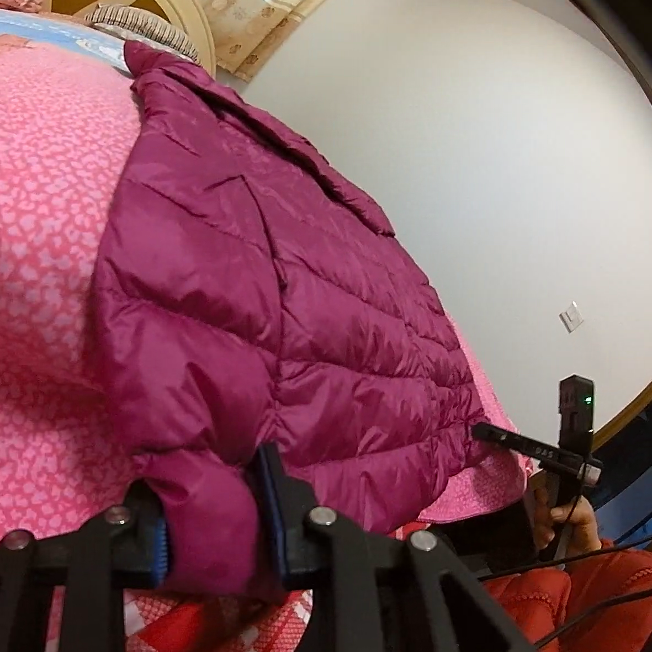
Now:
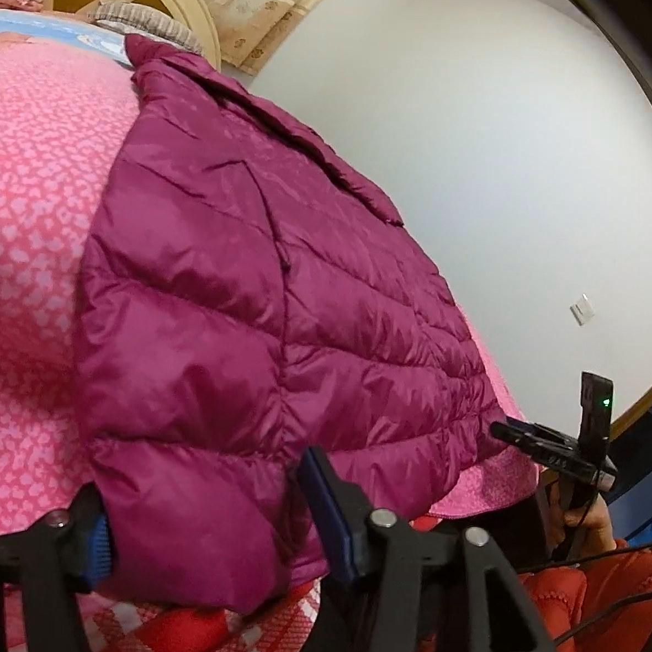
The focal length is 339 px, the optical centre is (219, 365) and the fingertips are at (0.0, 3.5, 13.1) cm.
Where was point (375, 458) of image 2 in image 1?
[365, 467]
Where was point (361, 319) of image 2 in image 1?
[354, 334]
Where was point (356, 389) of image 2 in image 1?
[348, 401]
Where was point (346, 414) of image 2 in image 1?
[337, 426]
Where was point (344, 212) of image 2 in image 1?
[337, 226]
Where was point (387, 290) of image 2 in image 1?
[378, 303]
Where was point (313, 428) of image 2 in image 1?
[305, 440]
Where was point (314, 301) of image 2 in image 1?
[308, 317]
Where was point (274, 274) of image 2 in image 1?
[272, 292]
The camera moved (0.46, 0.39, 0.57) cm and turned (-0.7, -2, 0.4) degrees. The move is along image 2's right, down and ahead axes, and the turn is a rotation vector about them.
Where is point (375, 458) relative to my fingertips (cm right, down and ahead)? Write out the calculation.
In image 1: (365, 467)
Lens distortion: too large to triangulate
Depth by eye: about 15.4 cm
Right of the camera: about 7.9 cm
Down from the camera: about 4.7 cm
From the fingertips = (right, down, depth) - fingertips = (7.9, 4.7, 15.4) - (0.0, 3.5, 13.1) = (7.9, 1.2, 2.3) cm
Between the fingers? no
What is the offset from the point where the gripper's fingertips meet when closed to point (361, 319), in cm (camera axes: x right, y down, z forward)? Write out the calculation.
In image 1: (354, 334)
Lens distortion: small
With the camera's turn undone = (354, 334) rotated by (0.7, 2, -0.4) degrees = (368, 328)
Shift in y = 328 - 319 = 9 px, too small to triangulate
Depth by eye: about 15.9 cm
Right of the camera: about 7.2 cm
Down from the camera: about -2.3 cm
From the fingertips = (right, down, depth) - fingertips = (7.2, -2.3, 15.9) - (0.0, 3.5, 13.1) = (7.2, -5.8, 2.8) cm
Between the fingers? no
